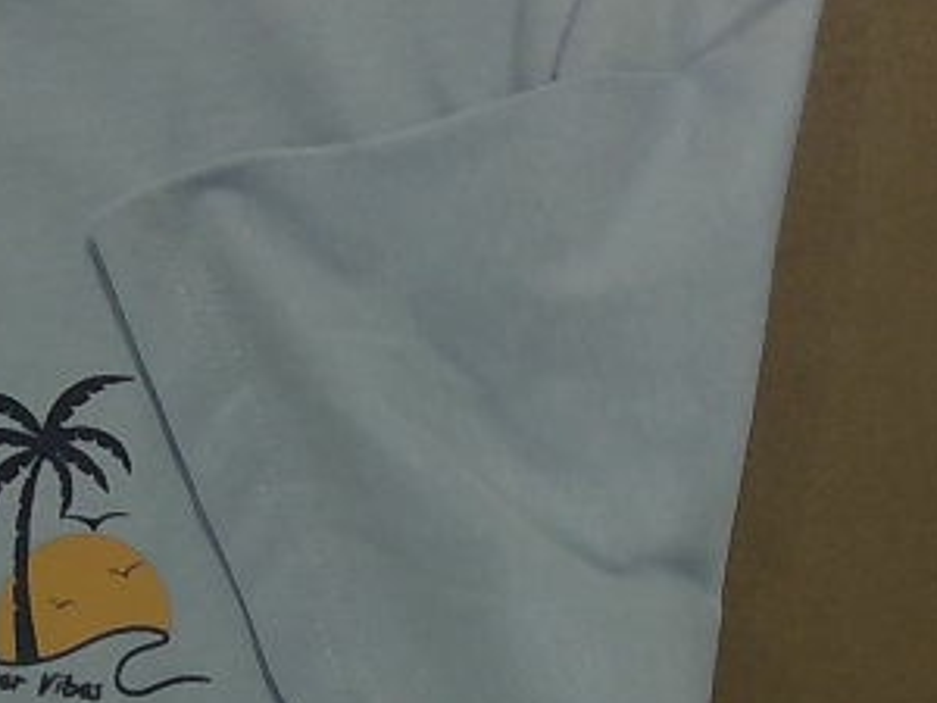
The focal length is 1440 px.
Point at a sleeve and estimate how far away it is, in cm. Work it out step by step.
Position in the image: (448, 354)
Edge pixels: (148, 383), (739, 466)
Size in pixels = sqrt((739 - 148)**2 + (466 - 383)**2) = 597 px
Actual size ~ 12.4 cm
Distance from the camera = focal length * actual size / size in pixels = 1440 * 12.4 / 597 = 29.9 cm
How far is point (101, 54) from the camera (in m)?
0.32
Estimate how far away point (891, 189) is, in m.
0.30
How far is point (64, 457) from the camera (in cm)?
30.7
